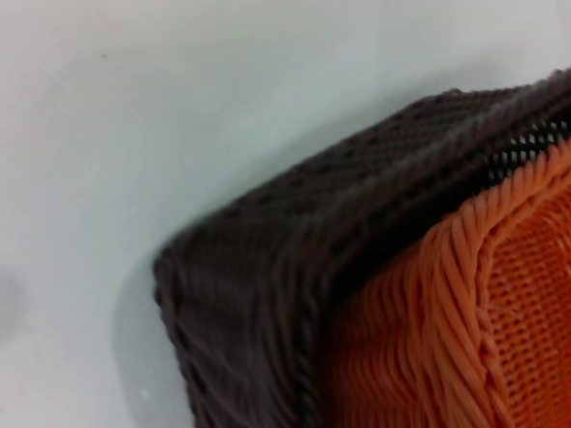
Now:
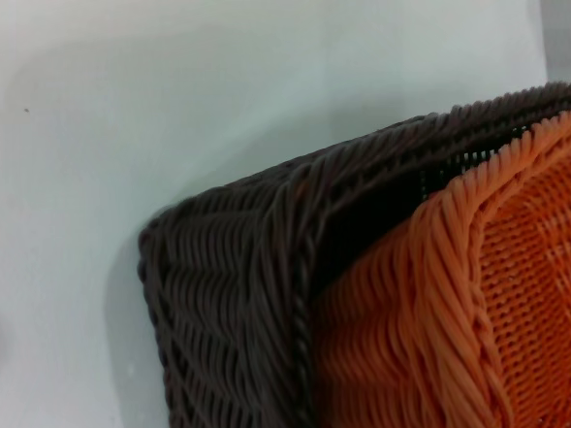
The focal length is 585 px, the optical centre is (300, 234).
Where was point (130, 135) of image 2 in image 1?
[190, 85]
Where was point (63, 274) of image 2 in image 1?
[123, 213]
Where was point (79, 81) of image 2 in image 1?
[149, 28]
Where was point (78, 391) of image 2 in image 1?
[129, 326]
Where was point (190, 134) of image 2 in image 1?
[244, 90]
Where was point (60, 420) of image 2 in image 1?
[112, 352]
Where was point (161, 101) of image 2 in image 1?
[220, 55]
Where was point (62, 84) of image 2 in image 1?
[133, 31]
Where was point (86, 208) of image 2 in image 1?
[147, 152]
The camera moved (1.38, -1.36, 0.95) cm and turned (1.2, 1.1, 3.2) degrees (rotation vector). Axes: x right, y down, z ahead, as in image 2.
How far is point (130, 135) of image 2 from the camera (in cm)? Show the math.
Match in image 1: (190, 85)
Lens distortion: small
Without the rotation = (190, 85) rotated by (-1.2, -1.1, -3.2) degrees = (171, 104)
Parallax in x = 171 - 130 = 41 px
Pixels from centre = 171 - 300 = -129 px
Depth = (focal length × move right - pixels from centre × move ahead) / parallax = (585 × 1.38 - (-129) × 0.95) / 41 = (807.3 - (-122.55)) / 41 = 929.85 / 41 = 22.7 cm
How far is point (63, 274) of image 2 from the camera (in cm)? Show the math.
Match in image 1: (123, 213)
Lens distortion: small
Without the rotation = (123, 213) rotated by (-1.2, -1.1, -3.2) degrees = (110, 235)
Parallax in x = 110 - 63 = 47 px
Pixels from centre = 110 - 300 = -190 px
Depth = (focal length × move right - pixels from centre × move ahead) / parallax = (585 × 1.38 - (-190) × 0.95) / 47 = (807.3 - (-180.5)) / 47 = 987.8 / 47 = 21.0 cm
